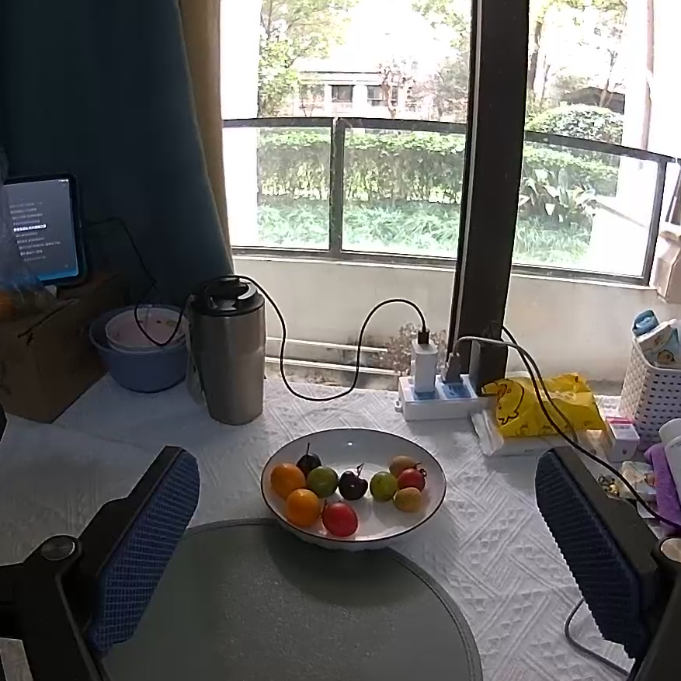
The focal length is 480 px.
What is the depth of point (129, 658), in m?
0.26
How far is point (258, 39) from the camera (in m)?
1.72
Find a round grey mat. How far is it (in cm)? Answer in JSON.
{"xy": [297, 657], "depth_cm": 28.3}
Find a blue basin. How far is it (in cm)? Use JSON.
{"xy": [139, 359], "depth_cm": 56.4}
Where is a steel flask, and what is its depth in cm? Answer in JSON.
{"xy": [228, 350], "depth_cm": 52.8}
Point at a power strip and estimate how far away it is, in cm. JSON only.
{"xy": [440, 397], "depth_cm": 59.7}
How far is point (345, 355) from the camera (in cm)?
213.5
